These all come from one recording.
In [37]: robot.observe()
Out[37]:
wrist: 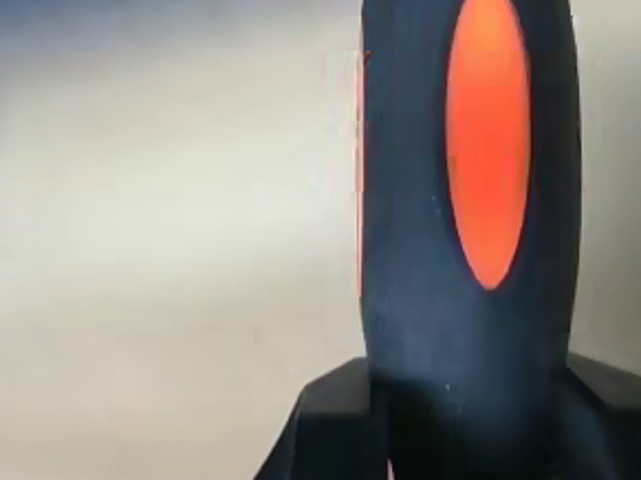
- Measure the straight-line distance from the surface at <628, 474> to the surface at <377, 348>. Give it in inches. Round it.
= 1
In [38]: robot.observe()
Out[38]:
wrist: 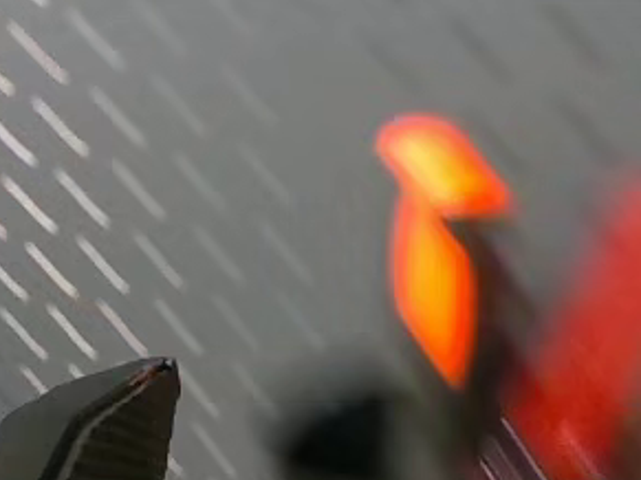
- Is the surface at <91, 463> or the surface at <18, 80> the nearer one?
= surface at <91, 463>
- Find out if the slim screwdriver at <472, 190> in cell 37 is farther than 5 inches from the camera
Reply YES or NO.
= NO
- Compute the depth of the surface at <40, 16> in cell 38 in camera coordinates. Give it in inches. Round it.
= 12
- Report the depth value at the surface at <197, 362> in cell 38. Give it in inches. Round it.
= 13
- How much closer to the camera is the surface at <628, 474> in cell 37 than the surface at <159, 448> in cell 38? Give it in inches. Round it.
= 1
